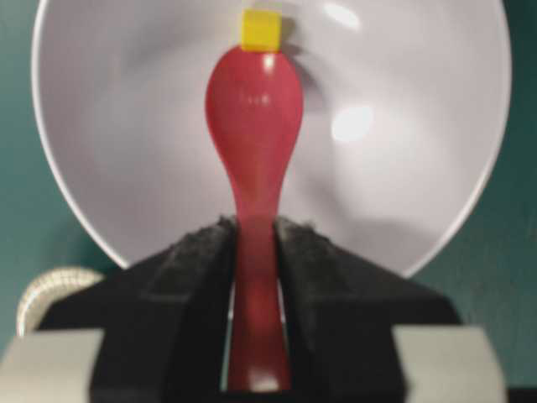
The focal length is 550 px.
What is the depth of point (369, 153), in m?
0.23
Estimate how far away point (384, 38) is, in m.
0.21
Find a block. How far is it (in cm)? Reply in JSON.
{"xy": [260, 30], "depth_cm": 19.1}
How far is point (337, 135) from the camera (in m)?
0.23
